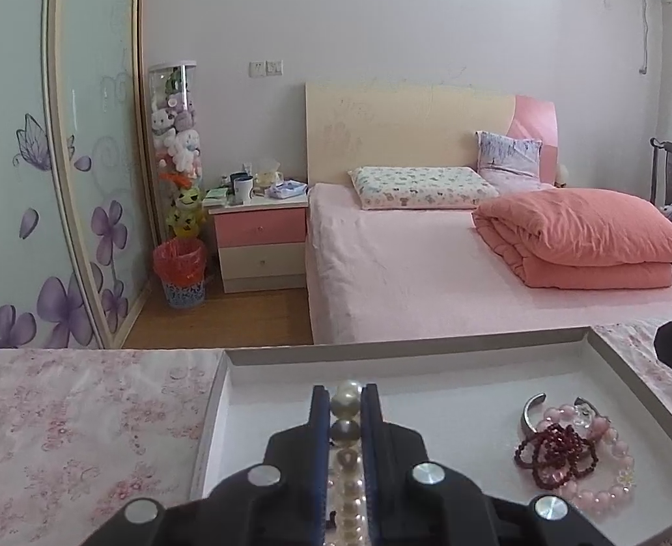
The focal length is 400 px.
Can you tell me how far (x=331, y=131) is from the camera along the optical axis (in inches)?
77.92

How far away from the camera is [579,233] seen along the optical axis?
102.5 cm

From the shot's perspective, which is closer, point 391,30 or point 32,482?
point 32,482

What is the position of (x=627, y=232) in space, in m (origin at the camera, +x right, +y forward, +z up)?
(0.921, 1.023, 0.146)

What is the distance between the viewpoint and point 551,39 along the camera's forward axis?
1.905 meters

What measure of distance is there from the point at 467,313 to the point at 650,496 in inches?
32.61

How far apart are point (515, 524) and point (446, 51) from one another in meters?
2.334

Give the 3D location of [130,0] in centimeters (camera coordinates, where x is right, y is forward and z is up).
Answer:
(-105.8, 150.9, 142.6)

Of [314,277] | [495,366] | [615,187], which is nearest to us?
[495,366]

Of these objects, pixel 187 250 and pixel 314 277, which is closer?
pixel 314 277

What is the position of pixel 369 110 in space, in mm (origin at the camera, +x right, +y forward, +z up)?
(170, 1965, 847)

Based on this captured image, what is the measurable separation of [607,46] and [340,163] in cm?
206.0

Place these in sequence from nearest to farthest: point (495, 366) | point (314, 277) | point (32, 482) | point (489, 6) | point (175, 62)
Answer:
1. point (32, 482)
2. point (495, 366)
3. point (314, 277)
4. point (175, 62)
5. point (489, 6)

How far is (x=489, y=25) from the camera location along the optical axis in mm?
1865

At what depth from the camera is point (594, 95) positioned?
6.793 ft

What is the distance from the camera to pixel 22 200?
3.102ft

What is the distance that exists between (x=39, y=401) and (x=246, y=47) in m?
2.028

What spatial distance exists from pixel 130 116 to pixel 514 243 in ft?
6.062

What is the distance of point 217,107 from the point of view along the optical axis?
1.933 metres

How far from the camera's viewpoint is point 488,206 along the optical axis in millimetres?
1418

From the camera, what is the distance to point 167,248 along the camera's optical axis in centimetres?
186.5

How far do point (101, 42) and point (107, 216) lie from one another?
2.619ft

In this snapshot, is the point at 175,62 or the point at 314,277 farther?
the point at 175,62
